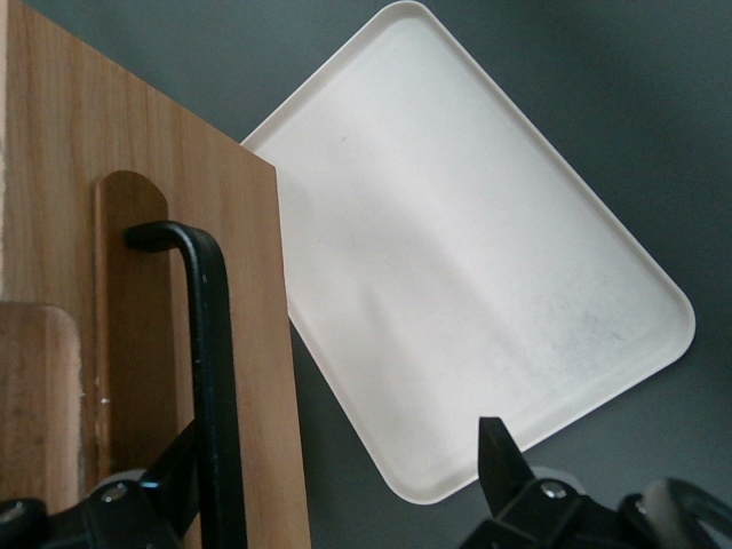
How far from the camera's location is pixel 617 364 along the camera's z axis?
322 mm

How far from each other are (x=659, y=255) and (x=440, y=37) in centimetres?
25.8

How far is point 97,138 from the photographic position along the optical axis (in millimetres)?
157

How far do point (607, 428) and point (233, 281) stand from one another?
286 millimetres

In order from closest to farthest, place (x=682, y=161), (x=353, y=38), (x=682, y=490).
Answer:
(x=682, y=490), (x=682, y=161), (x=353, y=38)

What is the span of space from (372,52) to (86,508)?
419mm

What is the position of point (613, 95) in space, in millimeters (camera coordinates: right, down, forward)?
(187, -139, 337)

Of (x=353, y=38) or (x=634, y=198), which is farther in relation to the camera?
(x=353, y=38)

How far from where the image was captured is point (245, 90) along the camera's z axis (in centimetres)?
46.4

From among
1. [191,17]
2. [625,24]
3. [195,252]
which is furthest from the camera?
[191,17]

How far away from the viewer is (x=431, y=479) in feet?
1.188

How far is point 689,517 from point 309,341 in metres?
0.349

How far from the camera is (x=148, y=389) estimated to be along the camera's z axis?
146mm

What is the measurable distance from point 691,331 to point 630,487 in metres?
0.120

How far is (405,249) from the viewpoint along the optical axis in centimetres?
38.9

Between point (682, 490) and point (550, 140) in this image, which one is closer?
point (682, 490)

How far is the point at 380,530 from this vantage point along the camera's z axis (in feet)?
1.232

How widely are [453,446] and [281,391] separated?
0.193 meters

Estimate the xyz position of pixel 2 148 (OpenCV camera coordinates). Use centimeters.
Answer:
(-10.7, -3.7, 12.7)

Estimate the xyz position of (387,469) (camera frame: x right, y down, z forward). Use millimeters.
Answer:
(13, 165, 373)

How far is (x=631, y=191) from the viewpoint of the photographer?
0.328m

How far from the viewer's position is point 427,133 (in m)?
0.391
